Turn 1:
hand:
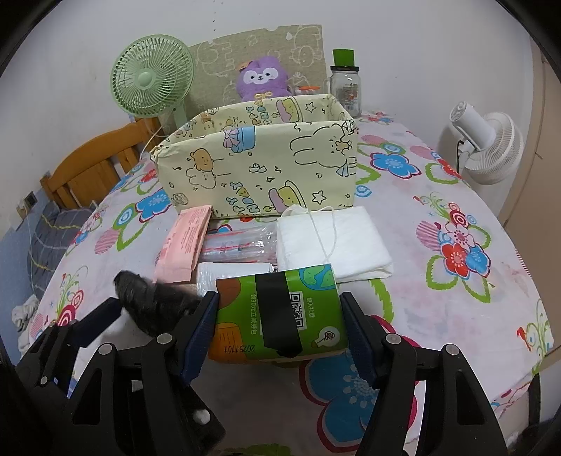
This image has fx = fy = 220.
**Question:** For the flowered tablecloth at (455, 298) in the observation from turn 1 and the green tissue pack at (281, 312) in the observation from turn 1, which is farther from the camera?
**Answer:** The flowered tablecloth, I'd say.

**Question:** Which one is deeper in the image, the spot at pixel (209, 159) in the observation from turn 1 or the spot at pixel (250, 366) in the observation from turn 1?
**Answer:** The farther one is the spot at pixel (209, 159) in the observation from turn 1.

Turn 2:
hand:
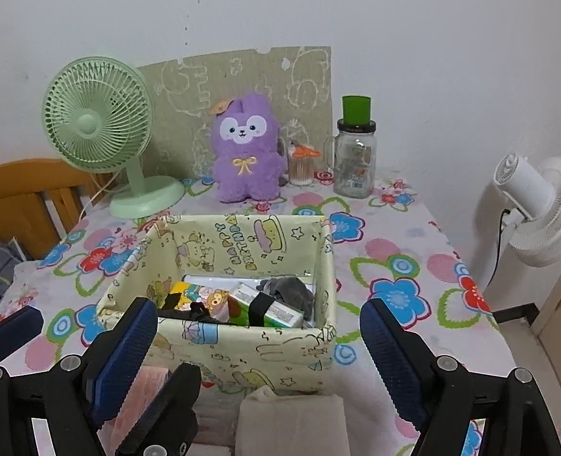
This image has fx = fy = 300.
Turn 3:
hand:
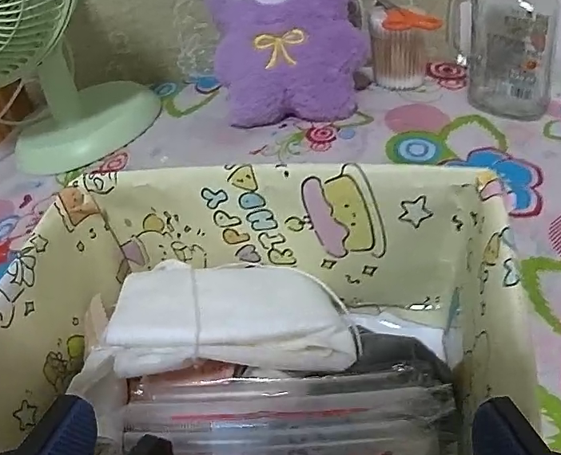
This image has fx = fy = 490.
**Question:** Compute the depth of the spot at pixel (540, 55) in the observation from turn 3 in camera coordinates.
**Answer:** Around 14.0 inches.

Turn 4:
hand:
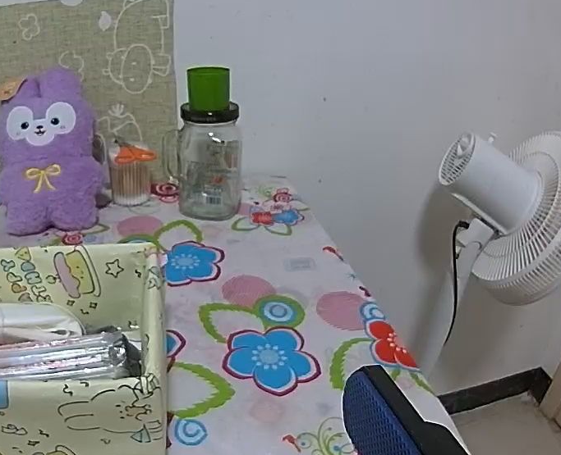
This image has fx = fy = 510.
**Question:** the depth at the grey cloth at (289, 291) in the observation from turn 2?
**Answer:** Around 10.9 inches.

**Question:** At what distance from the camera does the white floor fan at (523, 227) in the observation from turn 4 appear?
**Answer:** Roughly 28.5 inches.

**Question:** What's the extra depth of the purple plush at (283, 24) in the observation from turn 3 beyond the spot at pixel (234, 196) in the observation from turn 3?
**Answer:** My estimate is 7.3 inches.

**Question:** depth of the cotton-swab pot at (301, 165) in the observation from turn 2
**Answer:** 23.0 inches, roughly.

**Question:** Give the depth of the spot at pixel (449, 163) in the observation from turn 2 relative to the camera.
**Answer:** Somewhere near 25.8 inches.

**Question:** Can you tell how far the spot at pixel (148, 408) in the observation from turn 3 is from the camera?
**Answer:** It's roughly 6.3 inches from the lens.

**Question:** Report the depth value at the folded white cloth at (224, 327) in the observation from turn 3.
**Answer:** Estimated at 6.6 inches.

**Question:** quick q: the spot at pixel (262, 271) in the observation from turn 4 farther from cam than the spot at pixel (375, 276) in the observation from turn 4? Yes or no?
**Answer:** No

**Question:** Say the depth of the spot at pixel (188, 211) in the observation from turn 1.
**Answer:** About 8.4 inches.

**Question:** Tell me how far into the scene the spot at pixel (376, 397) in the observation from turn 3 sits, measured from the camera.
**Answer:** The depth is 6.1 inches.

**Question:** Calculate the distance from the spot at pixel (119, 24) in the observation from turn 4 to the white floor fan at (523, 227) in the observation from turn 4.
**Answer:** Roughly 26.1 inches in a straight line.

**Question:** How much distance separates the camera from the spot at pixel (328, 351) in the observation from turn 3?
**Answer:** Close to 6.5 inches.

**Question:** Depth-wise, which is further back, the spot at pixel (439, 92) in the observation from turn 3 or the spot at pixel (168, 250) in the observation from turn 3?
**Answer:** The more distant is the spot at pixel (439, 92) in the observation from turn 3.

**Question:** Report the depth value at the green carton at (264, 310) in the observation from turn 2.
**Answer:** I'd estimate 10.0 inches.

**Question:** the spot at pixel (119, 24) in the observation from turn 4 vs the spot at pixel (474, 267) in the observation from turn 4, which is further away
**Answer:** The spot at pixel (474, 267) in the observation from turn 4 is the more distant one.

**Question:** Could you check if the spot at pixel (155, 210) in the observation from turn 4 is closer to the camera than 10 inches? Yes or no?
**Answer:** No

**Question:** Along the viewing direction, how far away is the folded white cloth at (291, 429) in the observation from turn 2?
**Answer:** Roughly 7.6 inches from the viewpoint.

